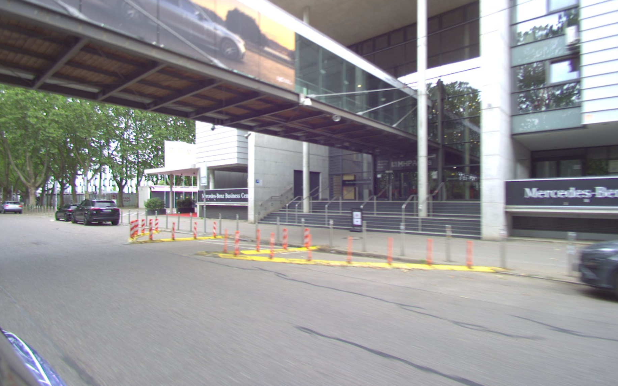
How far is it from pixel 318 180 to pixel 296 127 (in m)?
11.2

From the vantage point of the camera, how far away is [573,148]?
59.9 feet

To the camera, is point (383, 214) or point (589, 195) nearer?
point (589, 195)

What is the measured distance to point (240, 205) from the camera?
976 inches

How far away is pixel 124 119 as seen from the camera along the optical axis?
5545 cm

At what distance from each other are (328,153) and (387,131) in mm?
12351

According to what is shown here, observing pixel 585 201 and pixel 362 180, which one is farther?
pixel 362 180

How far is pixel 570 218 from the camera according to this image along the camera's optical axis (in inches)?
545

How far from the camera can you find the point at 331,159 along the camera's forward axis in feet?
94.9

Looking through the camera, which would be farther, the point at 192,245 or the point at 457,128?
the point at 457,128

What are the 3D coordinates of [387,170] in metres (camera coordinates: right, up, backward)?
(5.79, 1.60, -25.10)

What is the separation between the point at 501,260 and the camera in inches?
383

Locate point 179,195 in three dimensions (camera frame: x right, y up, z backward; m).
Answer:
(-21.39, -0.41, -55.45)

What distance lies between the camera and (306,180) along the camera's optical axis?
21603mm

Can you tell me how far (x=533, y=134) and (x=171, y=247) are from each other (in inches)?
593

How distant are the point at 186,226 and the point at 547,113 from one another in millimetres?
20498

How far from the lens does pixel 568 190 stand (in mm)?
12582

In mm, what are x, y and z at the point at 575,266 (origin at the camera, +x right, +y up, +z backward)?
(6073, -1631, -7831)

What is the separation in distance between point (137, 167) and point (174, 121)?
10.2 m

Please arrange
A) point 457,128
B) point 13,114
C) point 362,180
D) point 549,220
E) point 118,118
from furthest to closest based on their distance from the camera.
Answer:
1. point 118,118
2. point 13,114
3. point 457,128
4. point 362,180
5. point 549,220

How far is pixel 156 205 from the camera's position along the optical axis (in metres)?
34.8

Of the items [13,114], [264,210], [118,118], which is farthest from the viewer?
[118,118]

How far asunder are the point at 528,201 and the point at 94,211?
24235mm
